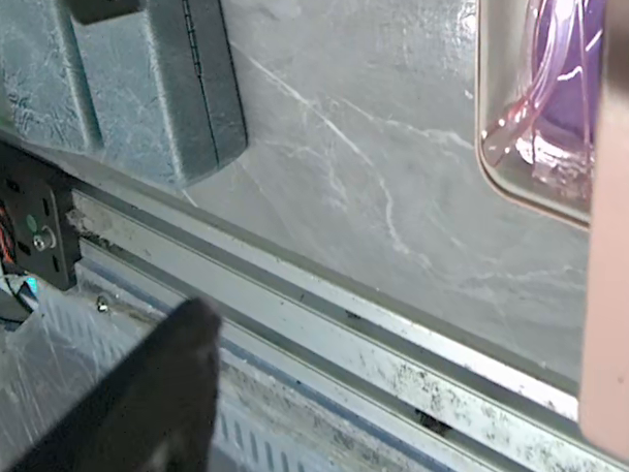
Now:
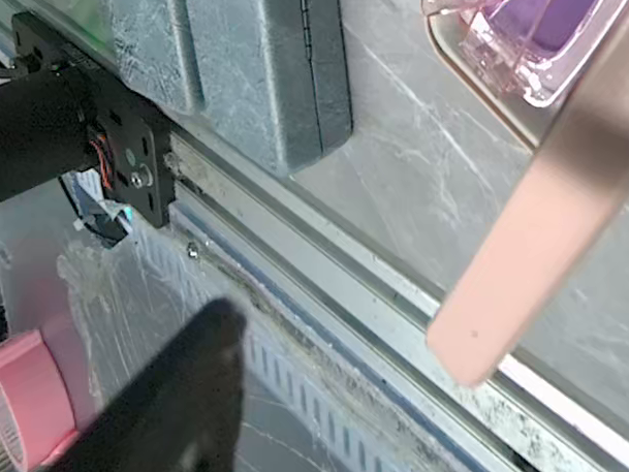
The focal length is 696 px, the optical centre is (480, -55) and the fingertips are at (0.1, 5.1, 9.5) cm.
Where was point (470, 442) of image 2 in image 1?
[381, 416]
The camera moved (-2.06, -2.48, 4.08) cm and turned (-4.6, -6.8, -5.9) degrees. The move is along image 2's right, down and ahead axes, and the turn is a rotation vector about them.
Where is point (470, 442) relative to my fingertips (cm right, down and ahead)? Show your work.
In image 1: (381, 416)
Lens distortion: small
With the camera's turn undone = (381, 416) rotated by (4.6, 6.8, 5.9) degrees = (425, 326)
Parallax in y = 326 - 442 = -116 px
Pixels from centre = 326 - (-55) = 381 px
Depth = (focal length · move down - pixels from centre · move ahead) / parallax = (696 · (-2.48) - 381 · 4.08) / (-116) = (-1726.08 - 1554.48) / (-116) = -3280.56 / (-116) = 28.3 cm
Right of the camera ≈ -0.5 cm
Down from the camera ≈ 18.9 cm
From the fingertips = (right, down, depth) - fingertips = (-0.5, 18.9, 28.3) - (0.1, 5.1, 9.5) = (-0.6, 13.8, 18.8) cm
If I closed now, would that point be between the fingertips? no
